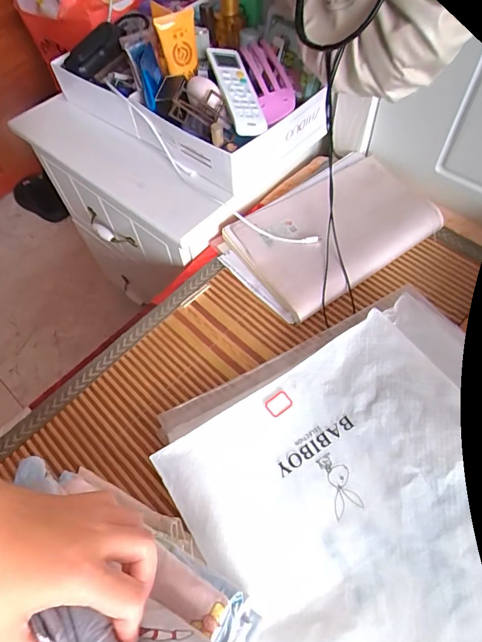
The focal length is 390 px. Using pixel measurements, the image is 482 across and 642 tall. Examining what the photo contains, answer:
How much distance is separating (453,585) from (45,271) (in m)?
1.134

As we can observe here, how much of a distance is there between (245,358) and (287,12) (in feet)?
1.479

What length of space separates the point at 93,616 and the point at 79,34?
0.934 metres

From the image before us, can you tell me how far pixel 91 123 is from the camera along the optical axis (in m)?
0.695

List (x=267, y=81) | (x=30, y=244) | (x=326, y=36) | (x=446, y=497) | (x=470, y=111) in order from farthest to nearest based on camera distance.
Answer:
(x=30, y=244)
(x=267, y=81)
(x=470, y=111)
(x=326, y=36)
(x=446, y=497)

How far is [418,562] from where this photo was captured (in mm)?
356

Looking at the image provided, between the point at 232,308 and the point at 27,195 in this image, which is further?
the point at 27,195

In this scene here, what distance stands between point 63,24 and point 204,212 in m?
0.582

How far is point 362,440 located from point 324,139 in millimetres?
468

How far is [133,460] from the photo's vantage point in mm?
431

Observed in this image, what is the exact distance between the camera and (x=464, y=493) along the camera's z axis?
14.08 inches

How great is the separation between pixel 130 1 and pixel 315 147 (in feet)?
1.432

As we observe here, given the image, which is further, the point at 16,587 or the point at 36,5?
the point at 36,5

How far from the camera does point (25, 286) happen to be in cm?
109.7

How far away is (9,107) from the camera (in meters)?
1.095

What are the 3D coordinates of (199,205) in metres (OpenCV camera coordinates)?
(-0.056, -0.155, 0.526)

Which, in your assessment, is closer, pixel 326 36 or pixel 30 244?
pixel 326 36

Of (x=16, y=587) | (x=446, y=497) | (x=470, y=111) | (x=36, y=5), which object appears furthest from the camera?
(x=36, y=5)

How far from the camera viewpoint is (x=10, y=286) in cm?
110.1

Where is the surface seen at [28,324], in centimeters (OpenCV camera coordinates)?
(-54.9, 1.0, 101.4)

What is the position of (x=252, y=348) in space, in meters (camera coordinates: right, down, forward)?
(0.014, 0.034, 0.496)

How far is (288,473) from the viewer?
400 mm

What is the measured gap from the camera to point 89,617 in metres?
0.229
